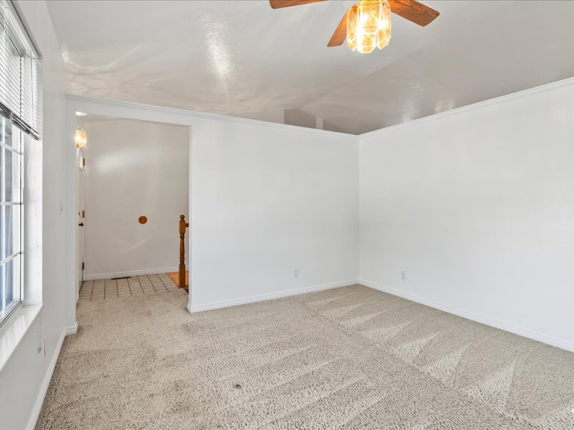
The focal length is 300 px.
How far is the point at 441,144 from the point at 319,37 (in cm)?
190

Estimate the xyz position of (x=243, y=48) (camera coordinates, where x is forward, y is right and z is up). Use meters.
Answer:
(2.78, -0.40, 1.53)

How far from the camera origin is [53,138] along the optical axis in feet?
7.13

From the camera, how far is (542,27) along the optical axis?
260 centimetres

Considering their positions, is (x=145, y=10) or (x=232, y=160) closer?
(x=145, y=10)

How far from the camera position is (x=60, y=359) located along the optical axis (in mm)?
2276

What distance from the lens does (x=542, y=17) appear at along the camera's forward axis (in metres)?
2.47

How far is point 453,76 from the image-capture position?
3534 millimetres

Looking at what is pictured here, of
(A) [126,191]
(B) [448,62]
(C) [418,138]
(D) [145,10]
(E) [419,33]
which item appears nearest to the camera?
(D) [145,10]

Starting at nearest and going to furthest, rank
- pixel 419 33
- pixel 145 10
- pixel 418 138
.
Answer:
pixel 145 10 < pixel 419 33 < pixel 418 138

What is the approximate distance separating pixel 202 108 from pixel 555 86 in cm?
391

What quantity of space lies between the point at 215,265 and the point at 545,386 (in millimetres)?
2986

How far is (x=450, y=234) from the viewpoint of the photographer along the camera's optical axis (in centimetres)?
351

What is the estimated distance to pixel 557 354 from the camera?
257 cm

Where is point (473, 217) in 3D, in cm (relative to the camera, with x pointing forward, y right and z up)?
(330, 198, -3)

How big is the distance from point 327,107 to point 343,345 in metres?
3.49

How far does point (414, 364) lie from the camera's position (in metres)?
2.37

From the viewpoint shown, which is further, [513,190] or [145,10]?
[513,190]

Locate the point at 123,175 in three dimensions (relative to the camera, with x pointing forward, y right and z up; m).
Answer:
(5.01, -2.75, 0.67)

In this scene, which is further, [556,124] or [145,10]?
[556,124]

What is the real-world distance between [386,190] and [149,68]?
3.23 meters

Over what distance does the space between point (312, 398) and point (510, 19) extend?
10.5 feet

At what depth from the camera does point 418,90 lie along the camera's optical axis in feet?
13.0
